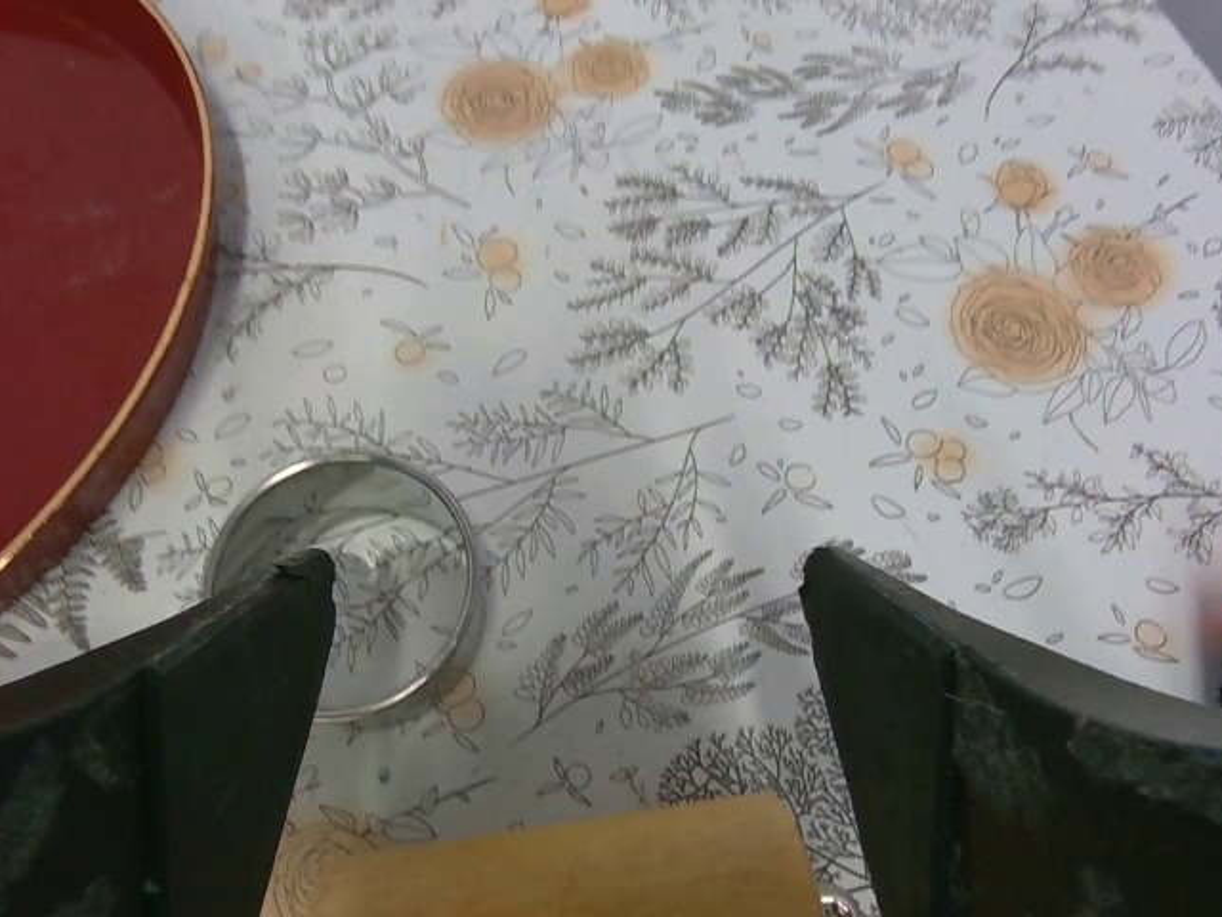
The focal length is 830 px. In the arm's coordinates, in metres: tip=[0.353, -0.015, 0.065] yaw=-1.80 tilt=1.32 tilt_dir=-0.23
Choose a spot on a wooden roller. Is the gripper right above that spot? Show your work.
Wooden roller: pixel (556, 862)
Going straight down, the gripper lands at: (571, 648)
Gap right in the image ~ -0.002 m
Gap up in the image ~ -0.049 m
Image right, in the arm's axes = (cos(yaw), sin(yaw)) = (cos(-1.80), sin(-1.80)) = (-0.227, -0.974)
Image up, in the arm's axes = (-sin(yaw), cos(yaw)) = (0.974, -0.227)
Move = gap right * image right + gap up * image up = -0.002 * (-0.227, -0.974) + (-0.049) * (0.974, -0.227) = (-0.047, 0.013) m
New position = tip + move = (0.353, -0.015) + (-0.047, 0.013) = (0.306, -0.002) m
Distance to move = sqrt((-0.047)**2 + 0.013**2) = 0.049 m
Lined up (within 0.02 m)? 0.049 >= 0.02, so no
